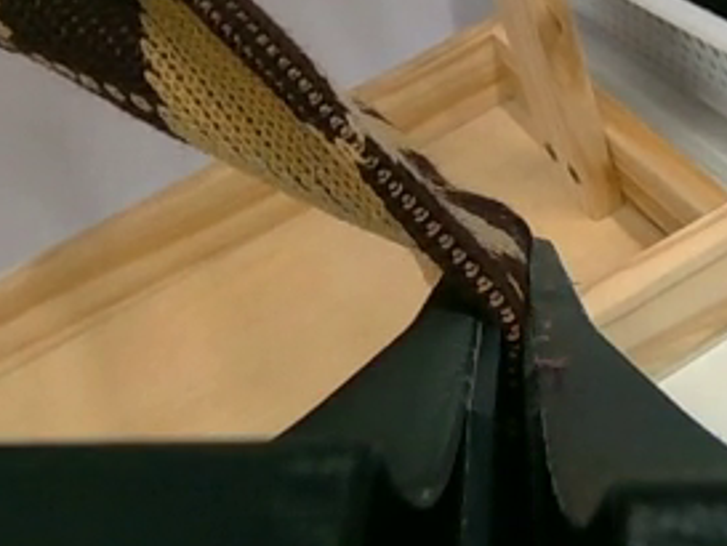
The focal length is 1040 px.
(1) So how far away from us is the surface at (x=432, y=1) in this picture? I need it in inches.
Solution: 25.8
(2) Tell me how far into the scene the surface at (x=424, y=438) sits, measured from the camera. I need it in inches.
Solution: 3.2
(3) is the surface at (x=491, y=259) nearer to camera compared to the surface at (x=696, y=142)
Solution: Yes.
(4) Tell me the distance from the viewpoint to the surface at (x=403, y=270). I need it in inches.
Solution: 20.5
